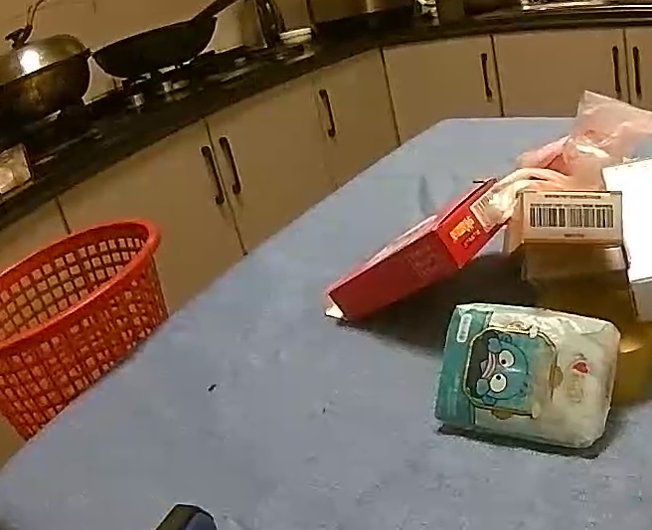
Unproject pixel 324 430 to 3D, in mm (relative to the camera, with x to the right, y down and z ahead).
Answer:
(-2, 81, 295)

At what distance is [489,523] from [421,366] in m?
0.116

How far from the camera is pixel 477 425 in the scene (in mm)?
257

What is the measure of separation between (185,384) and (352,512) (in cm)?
16.2

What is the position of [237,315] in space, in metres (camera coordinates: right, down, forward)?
(-0.064, 0.035, 0.428)

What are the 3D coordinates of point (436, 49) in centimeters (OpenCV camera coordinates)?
(29.6, -63.4, 168.1)

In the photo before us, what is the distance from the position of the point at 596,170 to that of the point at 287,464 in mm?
230

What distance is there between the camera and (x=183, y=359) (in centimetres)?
39.3

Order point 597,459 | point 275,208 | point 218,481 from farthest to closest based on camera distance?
point 275,208, point 218,481, point 597,459

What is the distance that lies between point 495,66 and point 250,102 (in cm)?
71.1

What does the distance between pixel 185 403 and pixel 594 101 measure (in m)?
0.297

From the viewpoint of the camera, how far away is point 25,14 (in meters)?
1.368

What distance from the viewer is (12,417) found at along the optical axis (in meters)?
0.420

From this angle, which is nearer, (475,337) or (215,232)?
(475,337)

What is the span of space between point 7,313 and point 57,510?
0.931 ft

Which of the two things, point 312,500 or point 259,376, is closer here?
point 312,500

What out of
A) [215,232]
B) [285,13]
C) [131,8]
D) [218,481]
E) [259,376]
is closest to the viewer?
[218,481]

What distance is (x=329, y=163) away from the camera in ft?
5.328

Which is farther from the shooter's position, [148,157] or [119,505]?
[148,157]

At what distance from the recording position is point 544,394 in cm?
23.9

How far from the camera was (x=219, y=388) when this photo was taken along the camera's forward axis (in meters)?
0.351

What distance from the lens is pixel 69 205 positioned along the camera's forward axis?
99.3 cm

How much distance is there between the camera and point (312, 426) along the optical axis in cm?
29.9
